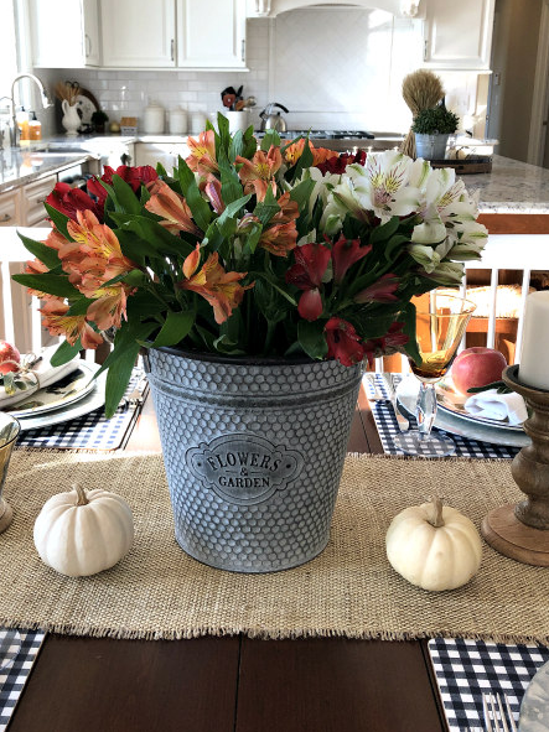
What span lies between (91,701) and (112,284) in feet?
1.04

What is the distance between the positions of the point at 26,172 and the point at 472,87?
341 centimetres

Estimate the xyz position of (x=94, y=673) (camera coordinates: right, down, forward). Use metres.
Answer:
(-0.14, 0.24, 0.64)

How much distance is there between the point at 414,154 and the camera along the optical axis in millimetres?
3089

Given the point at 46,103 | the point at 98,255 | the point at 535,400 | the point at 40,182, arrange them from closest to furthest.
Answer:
the point at 98,255, the point at 535,400, the point at 40,182, the point at 46,103

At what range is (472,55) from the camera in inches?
205

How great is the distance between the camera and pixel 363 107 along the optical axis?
5.51 m

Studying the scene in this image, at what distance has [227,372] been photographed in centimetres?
68

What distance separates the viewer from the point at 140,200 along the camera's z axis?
0.69m

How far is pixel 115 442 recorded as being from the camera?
3.39 ft

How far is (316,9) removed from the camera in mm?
5333

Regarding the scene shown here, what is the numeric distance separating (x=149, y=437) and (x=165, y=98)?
4.84 metres

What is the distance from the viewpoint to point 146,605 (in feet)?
2.37

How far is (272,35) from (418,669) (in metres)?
5.35

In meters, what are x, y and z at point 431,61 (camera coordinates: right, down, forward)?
(1.04, -2.02, 5.19)

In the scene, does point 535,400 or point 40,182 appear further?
point 40,182

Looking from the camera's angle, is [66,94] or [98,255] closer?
[98,255]

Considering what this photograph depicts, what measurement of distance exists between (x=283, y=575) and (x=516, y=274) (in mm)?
2137

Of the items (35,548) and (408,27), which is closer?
(35,548)

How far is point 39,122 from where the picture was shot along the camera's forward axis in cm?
477

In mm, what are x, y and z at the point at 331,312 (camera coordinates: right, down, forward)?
(47, -45, 663)

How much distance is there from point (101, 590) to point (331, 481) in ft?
0.78

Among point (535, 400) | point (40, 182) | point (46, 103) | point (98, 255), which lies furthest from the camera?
point (46, 103)
